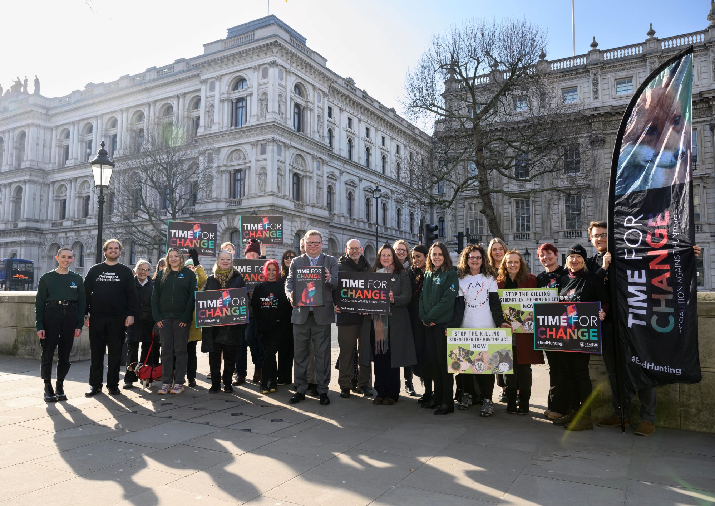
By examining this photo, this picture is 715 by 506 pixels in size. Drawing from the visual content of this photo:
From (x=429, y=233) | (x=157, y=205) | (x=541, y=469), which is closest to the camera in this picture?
(x=541, y=469)

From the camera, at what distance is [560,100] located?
30297 millimetres

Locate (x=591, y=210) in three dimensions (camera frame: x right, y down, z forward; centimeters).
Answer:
(1578, -285, 3491)

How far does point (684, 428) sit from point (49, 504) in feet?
20.8

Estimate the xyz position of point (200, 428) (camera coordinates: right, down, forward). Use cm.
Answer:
(-177, 198, 583)

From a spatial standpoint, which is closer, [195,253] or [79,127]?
[195,253]

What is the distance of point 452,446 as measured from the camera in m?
5.20

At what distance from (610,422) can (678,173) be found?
289cm

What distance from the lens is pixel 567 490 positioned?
407 cm

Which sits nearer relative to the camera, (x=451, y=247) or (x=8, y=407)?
(x=8, y=407)

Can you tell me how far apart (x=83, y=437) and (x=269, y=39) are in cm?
4041

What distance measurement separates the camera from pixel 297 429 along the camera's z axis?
5.83m

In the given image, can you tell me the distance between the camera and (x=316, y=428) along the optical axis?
5871 mm

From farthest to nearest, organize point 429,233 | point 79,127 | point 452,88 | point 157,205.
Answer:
point 79,127 → point 157,205 → point 452,88 → point 429,233

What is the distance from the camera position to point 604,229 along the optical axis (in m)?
6.39

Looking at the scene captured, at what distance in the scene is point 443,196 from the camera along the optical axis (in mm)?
25312

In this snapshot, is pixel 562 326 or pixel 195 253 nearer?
pixel 562 326

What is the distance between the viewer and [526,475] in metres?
4.38

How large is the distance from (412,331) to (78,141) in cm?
6073

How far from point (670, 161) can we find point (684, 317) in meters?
1.60

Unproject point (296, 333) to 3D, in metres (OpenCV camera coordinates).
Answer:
(-0.89, 1.17, 7.53)

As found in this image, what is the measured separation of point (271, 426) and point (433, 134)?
21.4 meters

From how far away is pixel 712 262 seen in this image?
32.6 metres
